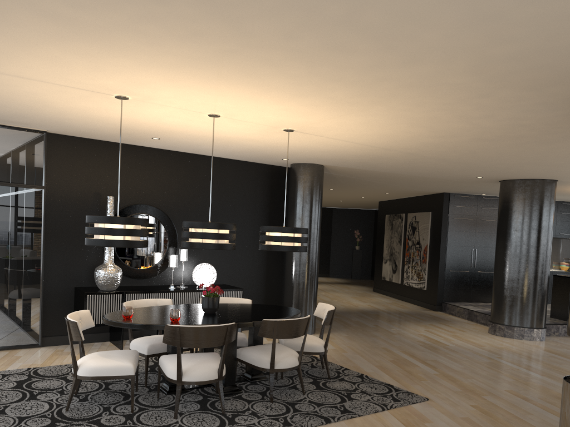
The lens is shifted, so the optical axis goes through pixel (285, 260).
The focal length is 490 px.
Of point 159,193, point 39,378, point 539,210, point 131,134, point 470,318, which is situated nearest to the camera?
point 39,378

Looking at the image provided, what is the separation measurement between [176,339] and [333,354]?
3.08 metres

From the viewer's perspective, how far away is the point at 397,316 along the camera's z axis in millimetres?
10273

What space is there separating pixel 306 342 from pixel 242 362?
34.2 inches

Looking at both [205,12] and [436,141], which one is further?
[436,141]

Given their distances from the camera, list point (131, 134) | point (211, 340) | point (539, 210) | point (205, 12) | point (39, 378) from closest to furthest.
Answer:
point (205, 12) < point (211, 340) < point (39, 378) < point (131, 134) < point (539, 210)

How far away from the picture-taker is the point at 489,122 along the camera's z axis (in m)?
4.59

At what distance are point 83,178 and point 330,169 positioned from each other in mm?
3954

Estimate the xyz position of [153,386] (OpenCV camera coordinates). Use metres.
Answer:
(-1.32, 1.26, 4.92)

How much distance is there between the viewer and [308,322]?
4.82m

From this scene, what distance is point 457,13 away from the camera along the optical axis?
96.2 inches

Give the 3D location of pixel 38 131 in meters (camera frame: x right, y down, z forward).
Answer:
(-3.05, -1.60, 6.08)

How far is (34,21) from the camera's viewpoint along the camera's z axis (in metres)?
2.79

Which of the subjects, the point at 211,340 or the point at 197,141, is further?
the point at 197,141

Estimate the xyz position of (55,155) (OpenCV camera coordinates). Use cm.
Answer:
(-292, -134, 626)

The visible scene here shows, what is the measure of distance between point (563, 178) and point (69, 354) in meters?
7.83

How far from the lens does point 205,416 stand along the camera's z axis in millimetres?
4181

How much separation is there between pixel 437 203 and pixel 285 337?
26.1ft

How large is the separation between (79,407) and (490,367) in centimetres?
493

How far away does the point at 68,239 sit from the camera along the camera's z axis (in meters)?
6.42

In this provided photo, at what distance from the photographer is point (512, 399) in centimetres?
511

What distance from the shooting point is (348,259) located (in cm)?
1923

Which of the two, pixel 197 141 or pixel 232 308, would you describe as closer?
pixel 232 308
